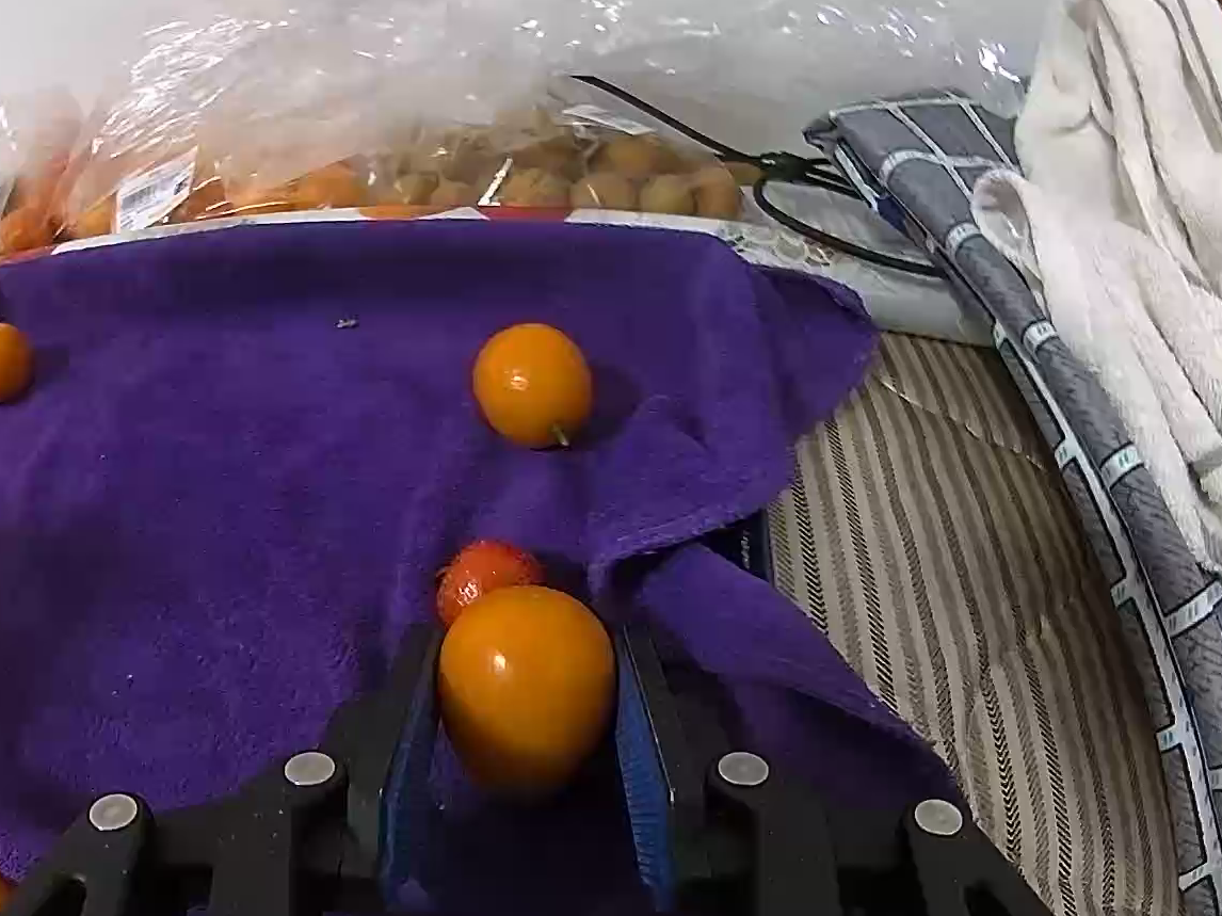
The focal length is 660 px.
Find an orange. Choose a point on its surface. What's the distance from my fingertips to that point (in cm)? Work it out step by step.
Where the fingertips would meet: pixel (530, 657), depth ≈ 12.9 cm
Orange: pixel (527, 658), depth ≈ 10.0 cm
Forward = object depth - fingertip depth = 10.0 - 12.9 = -2.9 cm
Right of the fingertips ≈ -0.1 cm
Down from the fingertips ≈ -0.8 cm
Straight-line distance = √(forward² + right² + down²) = √((-2.9)² + (-0.1)² + (-0.8)²) = 3.0 cm
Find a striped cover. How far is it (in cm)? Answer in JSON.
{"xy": [925, 524], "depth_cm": 16.3}
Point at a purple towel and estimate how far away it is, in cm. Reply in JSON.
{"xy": [195, 539], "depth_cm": 16.3}
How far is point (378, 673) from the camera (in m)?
0.138
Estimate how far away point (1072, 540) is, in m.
0.153
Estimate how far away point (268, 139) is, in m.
0.259
